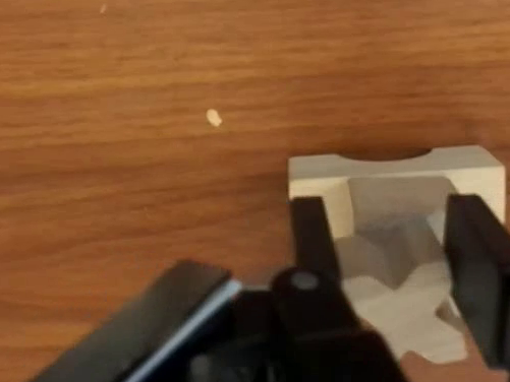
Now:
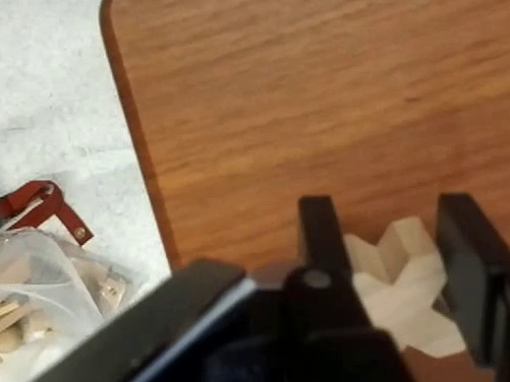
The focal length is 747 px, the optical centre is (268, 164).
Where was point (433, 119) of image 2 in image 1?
out of view
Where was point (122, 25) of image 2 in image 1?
out of view
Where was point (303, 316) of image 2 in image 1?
on the gripper
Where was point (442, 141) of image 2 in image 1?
out of view
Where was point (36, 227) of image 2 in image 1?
out of view
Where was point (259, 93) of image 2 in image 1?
out of view
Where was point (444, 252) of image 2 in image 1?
on the gripper
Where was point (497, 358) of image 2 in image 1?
on the gripper
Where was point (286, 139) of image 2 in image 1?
out of view
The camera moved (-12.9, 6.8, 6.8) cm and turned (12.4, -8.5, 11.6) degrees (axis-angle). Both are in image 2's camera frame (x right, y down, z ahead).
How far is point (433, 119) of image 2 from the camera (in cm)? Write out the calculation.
Match in image 1: out of view, so can't triangulate
Depth: about 18.4 cm
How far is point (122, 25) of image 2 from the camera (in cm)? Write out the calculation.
Match in image 1: out of view, so can't triangulate
Depth: about 19.7 cm
